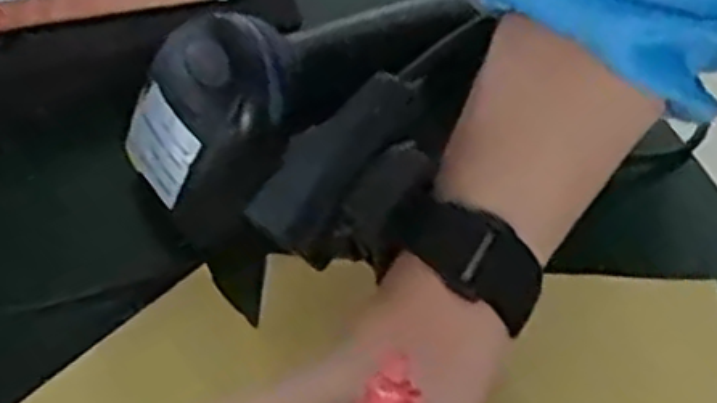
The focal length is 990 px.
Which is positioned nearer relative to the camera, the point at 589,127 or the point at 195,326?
the point at 589,127

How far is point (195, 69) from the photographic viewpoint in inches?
14.63

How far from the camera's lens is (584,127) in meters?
0.339

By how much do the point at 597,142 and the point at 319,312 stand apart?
121 mm

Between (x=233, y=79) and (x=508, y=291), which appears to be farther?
(x=233, y=79)

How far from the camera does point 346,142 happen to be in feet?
1.136

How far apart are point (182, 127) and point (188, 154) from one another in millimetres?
11

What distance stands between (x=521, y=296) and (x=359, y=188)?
0.065m

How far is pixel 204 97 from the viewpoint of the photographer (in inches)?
14.47

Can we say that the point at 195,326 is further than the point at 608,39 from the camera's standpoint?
Yes

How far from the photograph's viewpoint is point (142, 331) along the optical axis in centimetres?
38.1

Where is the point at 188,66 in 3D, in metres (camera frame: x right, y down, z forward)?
(-0.065, -0.051, 0.373)

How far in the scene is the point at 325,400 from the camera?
29.4 centimetres

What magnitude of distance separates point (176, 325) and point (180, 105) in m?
0.085

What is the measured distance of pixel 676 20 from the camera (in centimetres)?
33.3

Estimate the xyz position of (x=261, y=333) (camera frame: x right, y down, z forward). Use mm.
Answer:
(-37, 50, 378)

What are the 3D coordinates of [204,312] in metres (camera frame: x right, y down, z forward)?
(-0.059, 0.043, 0.383)

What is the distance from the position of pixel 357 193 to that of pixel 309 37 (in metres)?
0.095

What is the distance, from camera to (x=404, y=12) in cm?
42.8

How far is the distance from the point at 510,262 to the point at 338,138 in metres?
0.073

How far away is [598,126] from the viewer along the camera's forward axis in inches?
13.43
